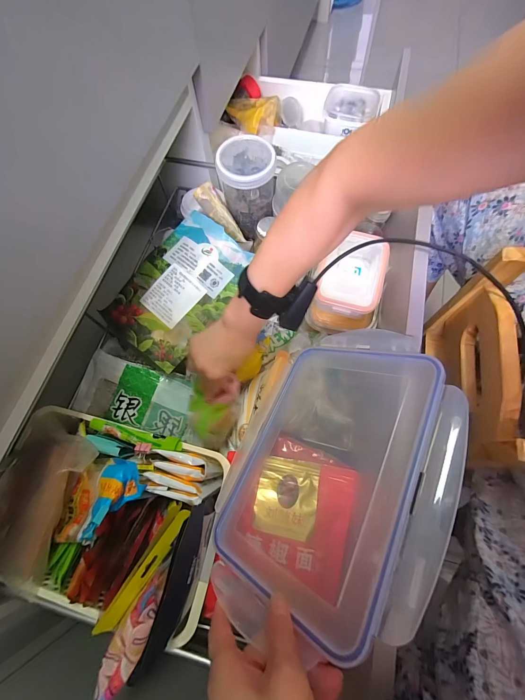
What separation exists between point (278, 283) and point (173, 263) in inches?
10.36

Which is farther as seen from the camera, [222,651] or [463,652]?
[463,652]

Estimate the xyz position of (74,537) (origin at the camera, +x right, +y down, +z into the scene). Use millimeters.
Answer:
(-211, 209, 338)

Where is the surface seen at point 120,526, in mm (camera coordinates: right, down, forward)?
(-172, 214, 366)

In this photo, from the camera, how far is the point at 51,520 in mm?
357

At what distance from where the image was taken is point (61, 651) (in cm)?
38.2

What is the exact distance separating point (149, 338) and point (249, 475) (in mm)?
280

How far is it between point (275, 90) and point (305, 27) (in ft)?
2.26

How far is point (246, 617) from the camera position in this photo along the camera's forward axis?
9.75 inches

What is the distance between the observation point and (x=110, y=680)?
262 mm

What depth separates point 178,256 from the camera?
523 millimetres

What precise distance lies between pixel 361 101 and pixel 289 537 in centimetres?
93.9

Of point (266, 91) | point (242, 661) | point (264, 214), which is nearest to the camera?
point (242, 661)

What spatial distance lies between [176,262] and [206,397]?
23.7 cm

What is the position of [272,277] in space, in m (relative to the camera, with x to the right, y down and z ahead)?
(0.011, -0.079, 0.329)

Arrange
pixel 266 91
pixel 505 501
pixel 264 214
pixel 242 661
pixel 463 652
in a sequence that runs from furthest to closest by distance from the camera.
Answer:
pixel 266 91 → pixel 264 214 → pixel 505 501 → pixel 463 652 → pixel 242 661

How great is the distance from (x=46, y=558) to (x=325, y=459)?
35.7 cm

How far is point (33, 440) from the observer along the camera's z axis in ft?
1.36

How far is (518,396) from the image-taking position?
299mm

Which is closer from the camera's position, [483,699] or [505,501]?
[483,699]

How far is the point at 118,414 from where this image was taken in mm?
507

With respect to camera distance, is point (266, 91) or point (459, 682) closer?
point (459, 682)

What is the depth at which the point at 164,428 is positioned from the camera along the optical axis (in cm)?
50.9
